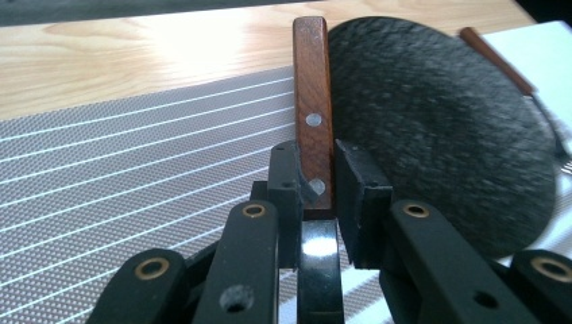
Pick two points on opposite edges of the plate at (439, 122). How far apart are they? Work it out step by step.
Physical span ≈ 20.5 cm
Edge pixels: (334, 28), (547, 222)
Apparent span = √((547 − 334)² + (222 − 28)²) = 288 px
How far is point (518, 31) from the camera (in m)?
0.357
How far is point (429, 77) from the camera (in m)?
0.255
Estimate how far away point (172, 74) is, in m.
0.231
